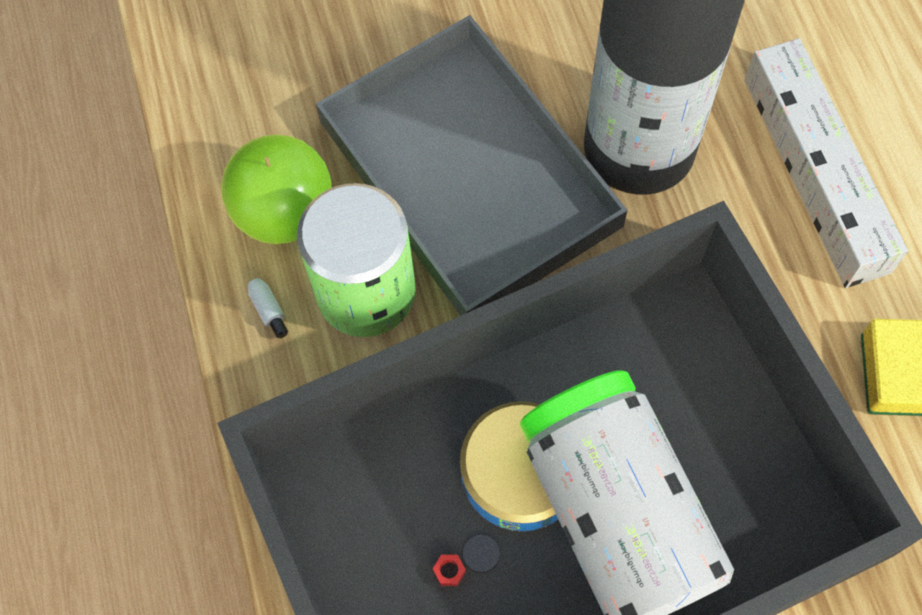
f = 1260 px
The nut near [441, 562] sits 0.854 m from the camera.
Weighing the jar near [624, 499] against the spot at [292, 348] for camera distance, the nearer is the jar near [624, 499].
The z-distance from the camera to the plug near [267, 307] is 0.923 m.
